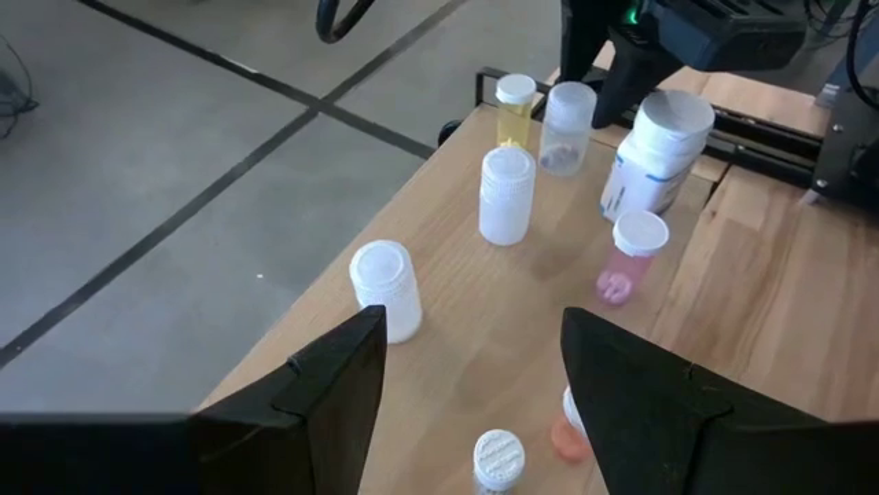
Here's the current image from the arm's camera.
Which edge of the image, left or right, should be trimmed inward to remove the white cap @ (x=499, y=453) while keeping the pink bottle @ (x=639, y=227)?
A) left
B) right
-> A)
If horizontal pixel positions are counted from the image's right edge, is the small white-capped bottle @ (x=379, y=270)'s value smaller or larger than the gripper's?
A) larger
B) smaller
-> A)
If this image had been mistakenly mirrored left-to-right, on which side of the pink bottle @ (x=639, y=227) would the white cap @ (x=499, y=453) appear, right or left?
A) left
B) right
-> B)
From the camera's view, which side of the gripper, left or right, is opposite the side the small white-capped bottle @ (x=379, y=270) is on?
A) left
B) right
-> B)
Which of the pink bottle @ (x=639, y=227) or the white cap @ (x=499, y=453) sits with a smaller gap to the image's upper border?
A) the pink bottle
B) the white cap
-> A)
